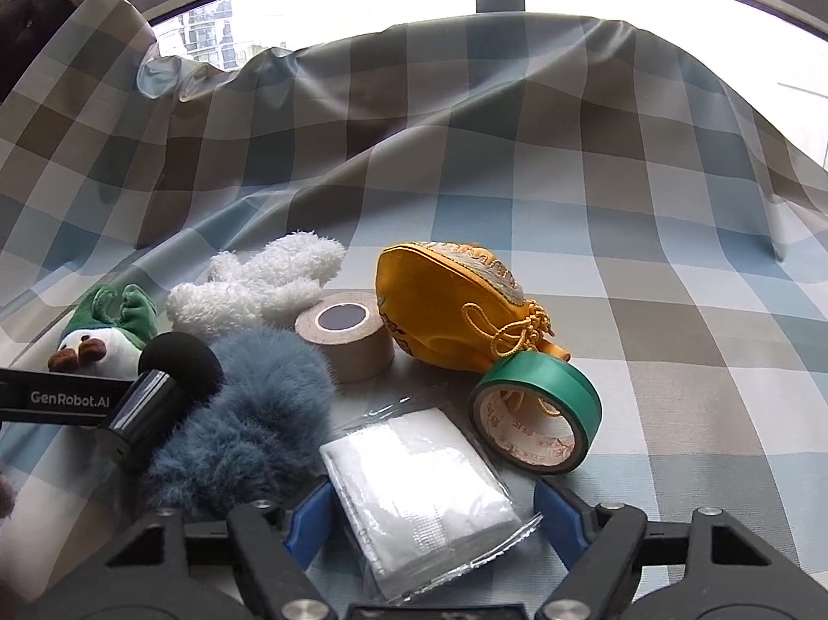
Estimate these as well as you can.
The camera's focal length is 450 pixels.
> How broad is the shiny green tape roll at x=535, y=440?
4 cm
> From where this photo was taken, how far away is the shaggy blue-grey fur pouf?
13 cm
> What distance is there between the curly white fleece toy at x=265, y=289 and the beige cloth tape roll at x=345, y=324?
5 cm
